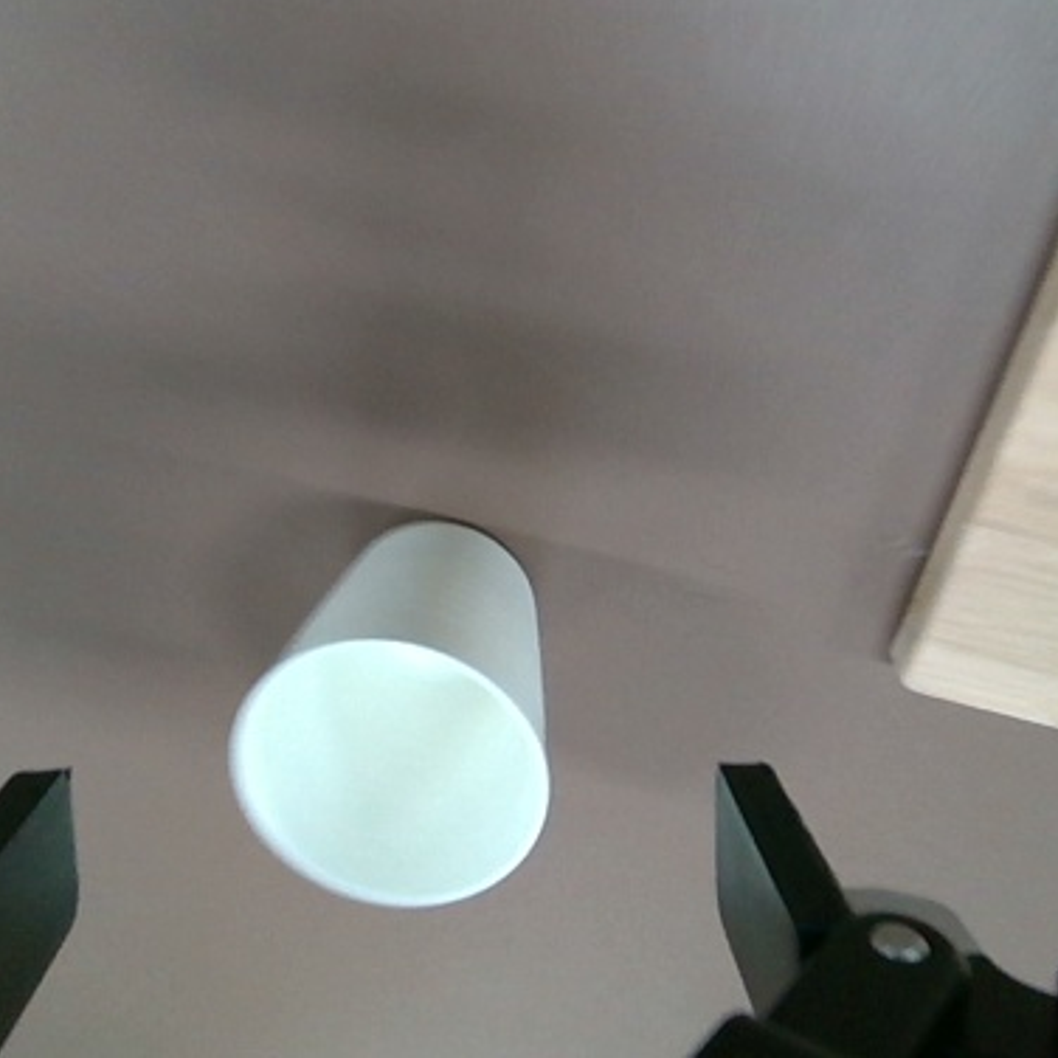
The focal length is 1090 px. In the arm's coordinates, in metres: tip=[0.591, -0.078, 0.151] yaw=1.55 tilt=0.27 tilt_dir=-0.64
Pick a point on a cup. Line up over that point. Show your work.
Cup: pixel (392, 820)
Where the gripper would land: (508, 427)
Offset right in the picture ~ -0.022 m
Offset up in the picture ~ -0.086 m
Picture right, in the arm's axes = (cos(yaw), sin(yaw)) = (cos(1.55), sin(1.55)) = (0.021, 1.000)
Picture up, in the arm's axes = (-sin(yaw), cos(yaw)) = (-1.000, 0.021)
Move = offset right * picture right + offset up * picture up = -0.022 * (0.021, 1.000) + (-0.086) * (-1.000, 0.021) = (0.086, -0.024) m
New position = tip + move = (0.591, -0.078) + (0.086, -0.024) = (0.677, -0.102) m
Length of the move = sqrt(0.086**2 + (-0.024)**2) = 0.089 m
Lined up before the move (within 0.02 m)? 0.089 >= 0.02, so no
